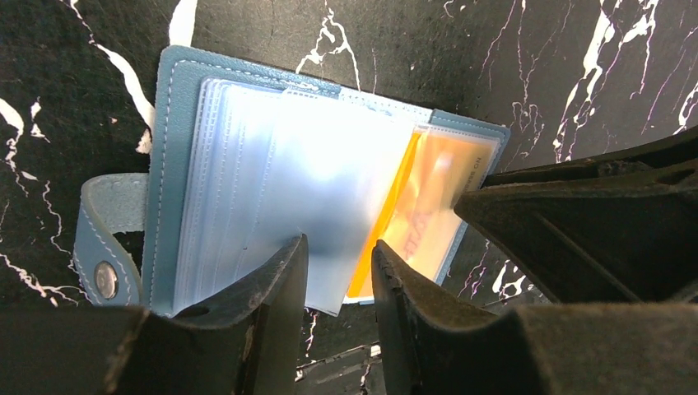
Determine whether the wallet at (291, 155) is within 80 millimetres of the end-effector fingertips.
yes
